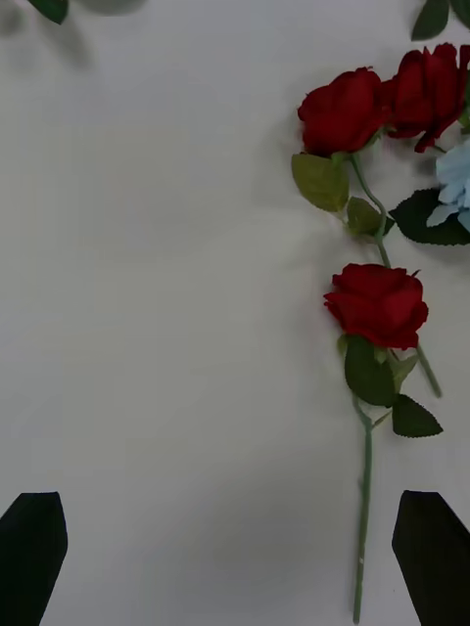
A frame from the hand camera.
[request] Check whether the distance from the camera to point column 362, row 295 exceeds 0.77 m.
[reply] no
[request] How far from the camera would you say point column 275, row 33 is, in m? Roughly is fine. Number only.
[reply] 0.38
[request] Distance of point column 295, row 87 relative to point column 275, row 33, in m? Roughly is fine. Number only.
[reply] 0.06
